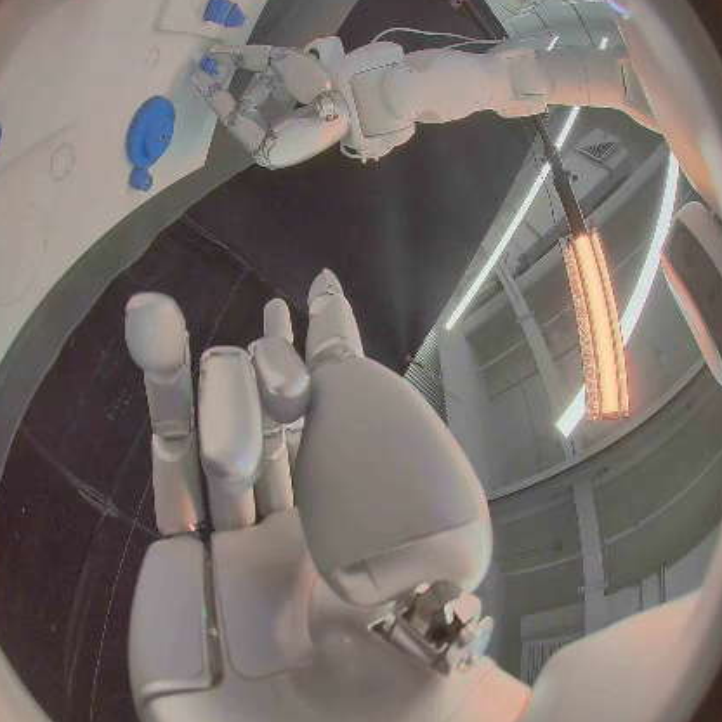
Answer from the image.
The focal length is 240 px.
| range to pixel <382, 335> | 1.19 m. |
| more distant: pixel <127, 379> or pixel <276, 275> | Pixel <276, 275>. |
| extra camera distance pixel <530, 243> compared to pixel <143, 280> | 2.54 m. |
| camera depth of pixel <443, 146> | 0.83 m. |
